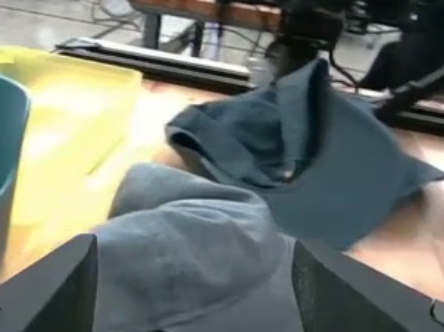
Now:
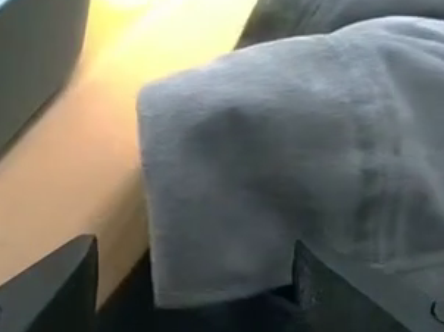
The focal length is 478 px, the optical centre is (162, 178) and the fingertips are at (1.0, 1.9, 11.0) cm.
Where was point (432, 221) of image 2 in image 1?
[206, 284]
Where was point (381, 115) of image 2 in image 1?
[165, 239]
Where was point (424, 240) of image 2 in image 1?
[205, 297]
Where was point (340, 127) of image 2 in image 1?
[148, 247]
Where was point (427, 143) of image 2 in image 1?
[192, 249]
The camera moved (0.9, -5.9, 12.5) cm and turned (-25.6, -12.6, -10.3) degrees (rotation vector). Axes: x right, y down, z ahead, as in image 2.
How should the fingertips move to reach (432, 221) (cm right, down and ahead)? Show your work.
Match in image 1: (206, 284)
Lens distortion: small
With the camera's turn undone = (206, 284) rotated by (25.6, 12.6, 10.3) degrees = (316, 84)
Shift in y = 84 − 221 = -137 px
Pixels from centre = 84 − 178 = -94 px
Depth = (focal length × move down − pixels from centre × move ahead) ÷ shift = (478 × (-5.9) − (-94) × 12.5) ÷ (-137) = (-2820.2 − (-1175)) ÷ (-137) = -1645.2 ÷ (-137) = 12.0 cm
Right of the camera = (x − centre x) × depth ÷ focal length = (432 − 162) × 12.0 ÷ 478 = 6.8 cm
Down from the camera = (y − centre y) × depth ÷ focal length = (221 − 178) × 12.0 ÷ 478 = 1.1 cm
From the fingertips = (right, down, depth) − fingertips = (6.8, 1.1, 12.0) − (1.0, 1.9, 11.0) = (5.8, -0.8, 1.0) cm
Between the fingers? no
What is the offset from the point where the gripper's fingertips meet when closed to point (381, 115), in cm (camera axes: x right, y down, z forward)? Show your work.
Match in image 1: (165, 239)
Lens distortion: small
With the camera's turn undone = (165, 239) rotated by (25.6, 12.6, 10.3) degrees = (284, 28)
Shift in x = 284 − 381 = -97 px
Pixels from centre = 284 − 162 = 122 px
Depth = (focal length × move right − pixels from centre × move ahead) ÷ shift = (478 × 0.9 − 122 × 12.5) ÷ (-97) = (430.2 − 1525) ÷ (-97) = -1094.8 ÷ (-97) = 11.3 cm
Right of the camera = (x − centre x) × depth ÷ focal length = (381 − 162) × 11.3 ÷ 478 = 5.2 cm
Down from the camera = (y − centre y) × depth ÷ focal length = (115 − 178) × 11.3 ÷ 478 = -1.5 cm
From the fingertips = (right, down, depth) − fingertips = (5.2, -1.5, 11.3) − (1.0, 1.9, 11.0) = (4.2, -3.4, 0.3) cm
Between the fingers? no
